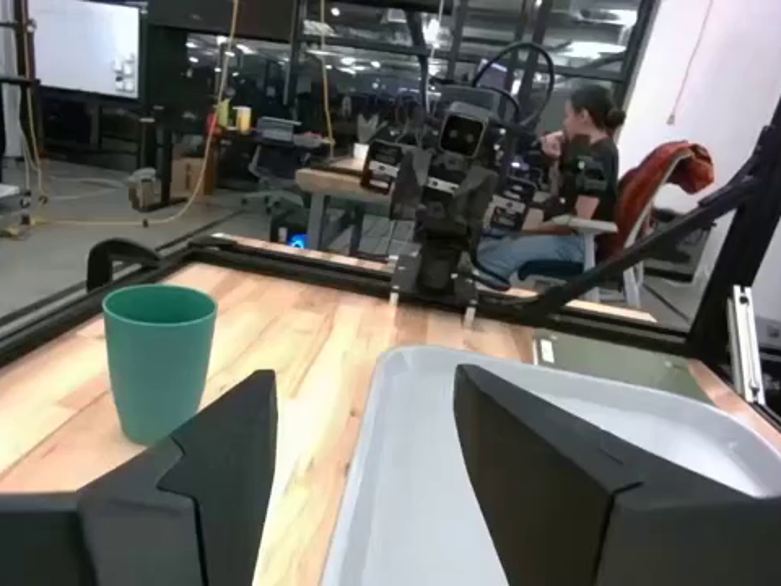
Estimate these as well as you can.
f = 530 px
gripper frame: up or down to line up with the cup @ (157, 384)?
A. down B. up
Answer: A.
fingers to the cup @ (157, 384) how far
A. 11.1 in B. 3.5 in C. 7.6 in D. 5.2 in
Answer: A.
